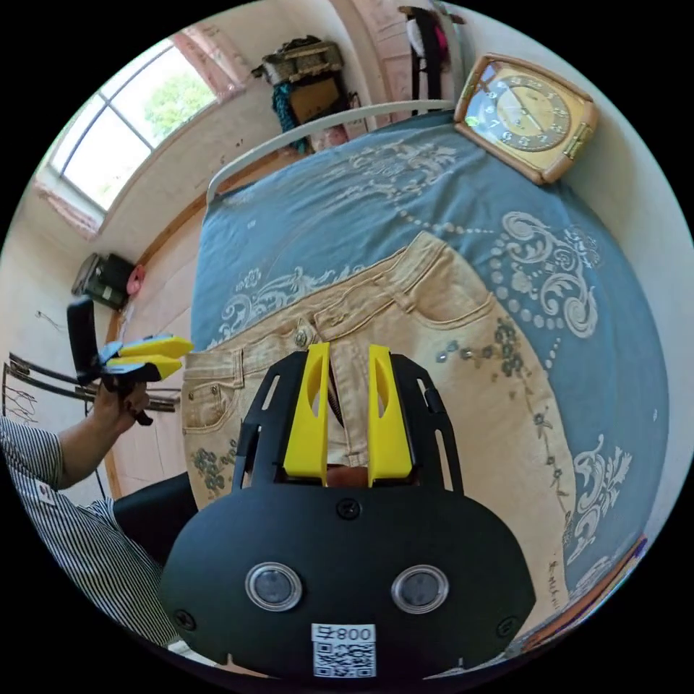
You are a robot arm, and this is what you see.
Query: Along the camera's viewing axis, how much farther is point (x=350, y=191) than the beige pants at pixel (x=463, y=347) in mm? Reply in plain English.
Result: Approximately 132 mm.
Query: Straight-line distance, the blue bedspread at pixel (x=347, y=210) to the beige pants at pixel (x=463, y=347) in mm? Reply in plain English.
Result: It comes to 321 mm.
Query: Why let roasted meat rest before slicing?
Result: Resting helps the meat keep more of its juices when it is cut.
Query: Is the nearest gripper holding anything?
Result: Nothing clearly gripped
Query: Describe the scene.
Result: A fisheye view shows a bedroom with clothing laid out on a bed and a clock near the far end. A black gripper with yellow jaws is in the foreground, and a person in a striped top holds a similar one at the left. A window with pink curtains lets in daylight.
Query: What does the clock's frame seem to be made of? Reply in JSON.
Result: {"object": "clock frame", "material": "wood"}
